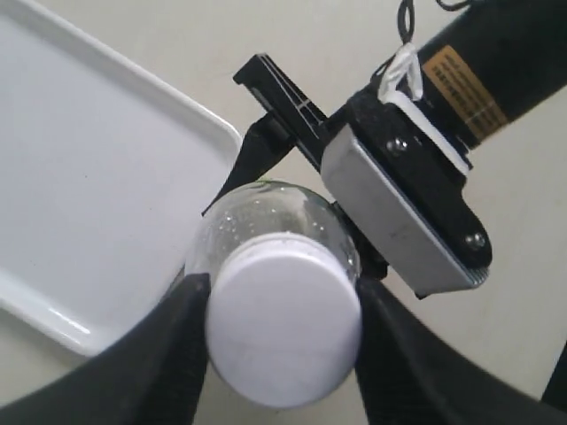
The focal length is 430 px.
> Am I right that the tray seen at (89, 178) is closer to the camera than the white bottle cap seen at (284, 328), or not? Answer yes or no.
no
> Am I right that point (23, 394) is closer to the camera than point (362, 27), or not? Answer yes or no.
yes
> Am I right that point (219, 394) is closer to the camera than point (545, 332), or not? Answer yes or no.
yes
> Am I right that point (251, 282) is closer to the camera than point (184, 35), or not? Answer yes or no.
yes
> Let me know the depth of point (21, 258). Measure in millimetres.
316 mm
